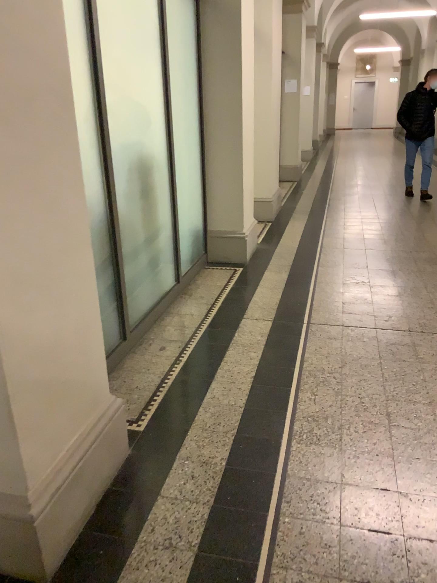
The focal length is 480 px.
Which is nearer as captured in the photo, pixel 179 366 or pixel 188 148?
pixel 179 366

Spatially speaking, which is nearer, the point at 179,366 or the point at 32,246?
the point at 32,246

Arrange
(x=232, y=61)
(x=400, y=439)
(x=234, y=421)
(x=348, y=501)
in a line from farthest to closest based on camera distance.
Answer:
(x=232, y=61), (x=234, y=421), (x=400, y=439), (x=348, y=501)

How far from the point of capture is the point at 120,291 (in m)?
2.68

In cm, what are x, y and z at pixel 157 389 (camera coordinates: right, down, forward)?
(-30, 52, 243)

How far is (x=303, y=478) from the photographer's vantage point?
6.00 feet

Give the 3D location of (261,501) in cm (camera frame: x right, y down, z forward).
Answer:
(16, 77, 173)

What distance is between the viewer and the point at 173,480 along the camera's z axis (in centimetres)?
183

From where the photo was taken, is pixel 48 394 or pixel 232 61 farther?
pixel 232 61

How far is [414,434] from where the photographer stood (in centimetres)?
204

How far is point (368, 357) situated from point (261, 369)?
0.61 meters

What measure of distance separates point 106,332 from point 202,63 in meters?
2.52

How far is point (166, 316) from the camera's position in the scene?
10.8 feet

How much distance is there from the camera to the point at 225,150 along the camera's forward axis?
4.14 meters

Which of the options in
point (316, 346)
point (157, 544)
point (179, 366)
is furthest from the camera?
point (316, 346)

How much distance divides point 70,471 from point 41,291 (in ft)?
1.98

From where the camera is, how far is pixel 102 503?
1.75 metres

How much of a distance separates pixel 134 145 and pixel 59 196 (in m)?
1.41

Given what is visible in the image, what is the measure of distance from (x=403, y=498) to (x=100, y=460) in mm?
1089

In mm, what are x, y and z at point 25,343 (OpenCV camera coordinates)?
(-531, 162, 1337)

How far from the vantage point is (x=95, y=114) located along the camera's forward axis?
221 centimetres

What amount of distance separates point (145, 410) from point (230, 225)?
241 cm

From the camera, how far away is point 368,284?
3.79 meters
